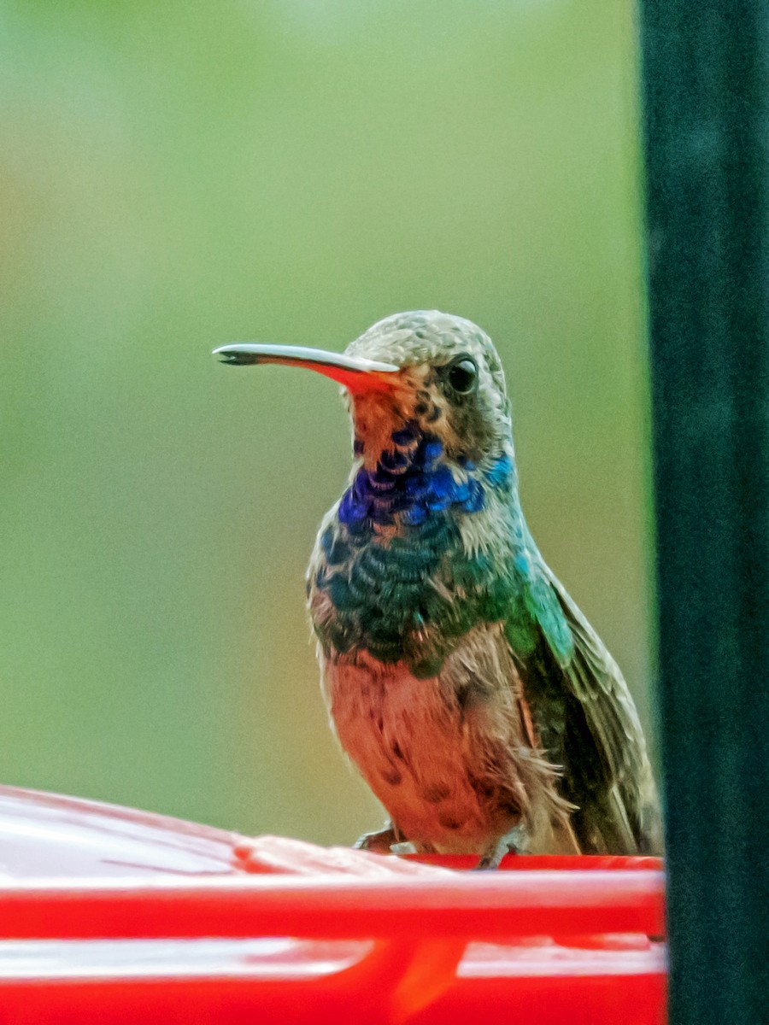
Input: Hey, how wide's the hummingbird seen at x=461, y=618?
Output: 2.7 centimetres
